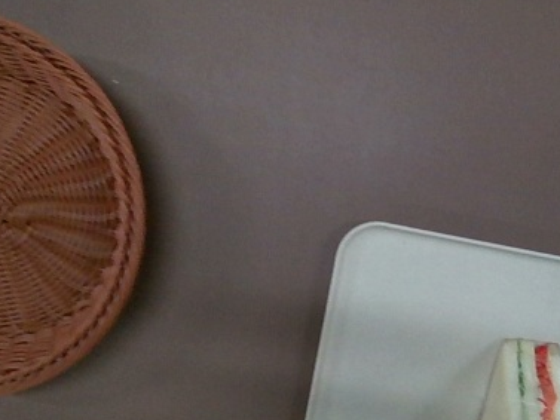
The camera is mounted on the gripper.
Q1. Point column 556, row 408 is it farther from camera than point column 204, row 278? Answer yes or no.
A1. no

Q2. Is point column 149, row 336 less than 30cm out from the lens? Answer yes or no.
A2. no

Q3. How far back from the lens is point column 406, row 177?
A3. 47.3cm

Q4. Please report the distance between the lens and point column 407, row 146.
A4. 47.2cm

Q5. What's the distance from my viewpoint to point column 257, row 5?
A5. 48.5cm

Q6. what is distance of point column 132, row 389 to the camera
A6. 50.5cm

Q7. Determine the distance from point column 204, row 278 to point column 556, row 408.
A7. 30.3cm

